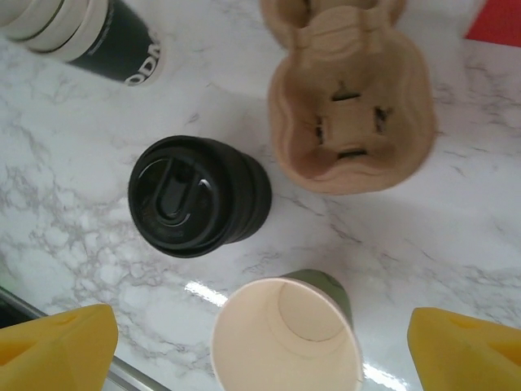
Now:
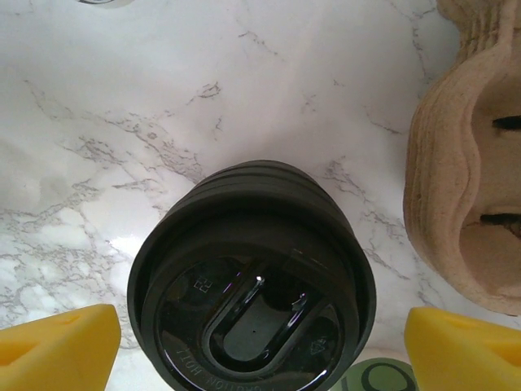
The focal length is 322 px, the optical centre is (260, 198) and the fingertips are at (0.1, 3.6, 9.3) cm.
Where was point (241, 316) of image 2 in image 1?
[166, 189]
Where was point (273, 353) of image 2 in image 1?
[183, 209]
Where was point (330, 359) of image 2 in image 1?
[211, 210]
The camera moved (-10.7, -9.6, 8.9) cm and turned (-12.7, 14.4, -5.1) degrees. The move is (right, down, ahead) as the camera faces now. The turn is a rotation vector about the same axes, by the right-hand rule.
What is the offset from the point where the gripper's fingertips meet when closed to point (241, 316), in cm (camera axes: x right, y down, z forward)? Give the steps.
Match in image 1: (166, 189)
Lens distortion: small
Without the rotation = (166, 189) rotated by (12.7, -14.4, 5.1) degrees = (68, 96)
Shift in y = 96 − 316 = -220 px
Pixels from centre = 96 − 198 = -102 px
Depth = (focal length × move down − pixels from centre × move ahead) ÷ shift = (322 × (-9.6) − (-102) × 8.9) ÷ (-220) = (-3091.2 − (-907.8)) ÷ (-220) = -2183.4 ÷ (-220) = 9.9 cm
Right of the camera = (x − centre x) × depth ÷ focal length = (241 − 260) × 9.9 ÷ 322 = -0.6 cm
Down from the camera = (y − centre y) × depth ÷ focal length = (316 − 198) × 9.9 ÷ 322 = 3.6 cm
From the fingertips = (right, down, depth) − fingertips = (-0.6, 3.6, 9.9) − (0.1, 3.6, 9.3) = (-0.7, 0.0, 0.6) cm
Would the fingertips close on that exact spot? maybe
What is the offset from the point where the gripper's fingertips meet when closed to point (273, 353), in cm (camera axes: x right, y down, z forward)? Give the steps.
Match in image 1: (183, 209)
Lens distortion: small
Without the rotation = (183, 209) rotated by (12.7, -14.4, 5.1) degrees = (90, 122)
Shift in y = 122 − 353 = -231 px
Pixels from centre = 122 − 198 = -76 px
Depth = (focal length × move down − pixels from centre × move ahead) ÷ shift = (322 × (-9.6) − (-76) × 8.9) ÷ (-231) = (-3091.2 − (-676.4)) ÷ (-231) = -2414.8 ÷ (-231) = 10.5 cm
Right of the camera = (x − centre x) × depth ÷ focal length = (273 − 260) × 10.5 ÷ 322 = 0.4 cm
Down from the camera = (y − centre y) × depth ÷ focal length = (353 − 198) × 10.5 ÷ 322 = 5.1 cm
From the fingertips = (right, down, depth) − fingertips = (0.4, 5.1, 10.5) − (0.1, 3.6, 9.3) = (0.3, 1.5, 1.2) cm
Would the fingertips close on that exact spot? maybe
